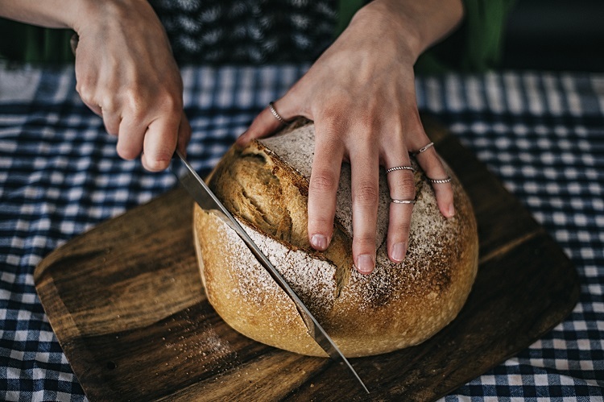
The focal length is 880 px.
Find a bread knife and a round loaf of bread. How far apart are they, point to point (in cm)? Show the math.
Bread knife: at (262, 259), depth ≈ 63.2 cm
Round loaf of bread: at (329, 271), depth ≈ 63.3 cm
Difference in the image plane ≈ 4.9 cm
Depth difference = 63.3 − 63.2 = 0.1 cm
Straight-line distance = √(difference in the image plane² + depth difference²) = √(4.9² + 0.1²) = 4.9 cm
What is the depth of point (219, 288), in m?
0.67
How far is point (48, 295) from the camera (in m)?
0.71
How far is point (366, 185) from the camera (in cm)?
62.8
